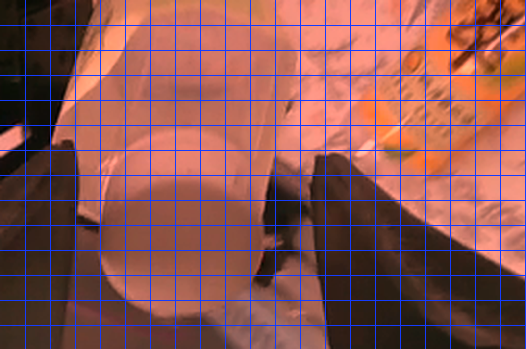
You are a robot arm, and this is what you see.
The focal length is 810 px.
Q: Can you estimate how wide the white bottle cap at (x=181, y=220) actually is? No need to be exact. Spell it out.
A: Twenty-nine millimetres.
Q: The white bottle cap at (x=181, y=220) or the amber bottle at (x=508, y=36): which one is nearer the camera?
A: The white bottle cap.
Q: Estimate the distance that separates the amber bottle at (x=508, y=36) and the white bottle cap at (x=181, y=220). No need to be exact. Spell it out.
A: Three hundred two millimetres.
